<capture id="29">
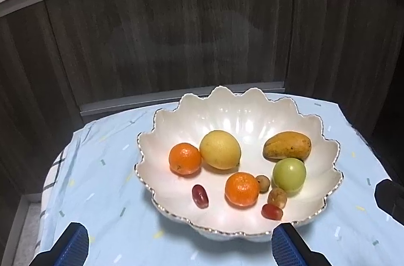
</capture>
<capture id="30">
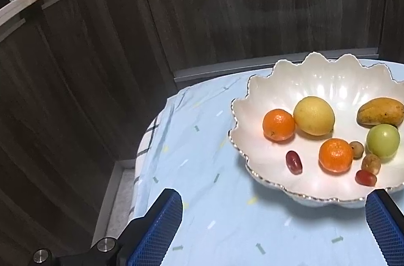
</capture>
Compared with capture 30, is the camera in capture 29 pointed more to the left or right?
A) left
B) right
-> B) right
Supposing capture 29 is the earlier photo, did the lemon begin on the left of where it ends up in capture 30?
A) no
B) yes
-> B) yes
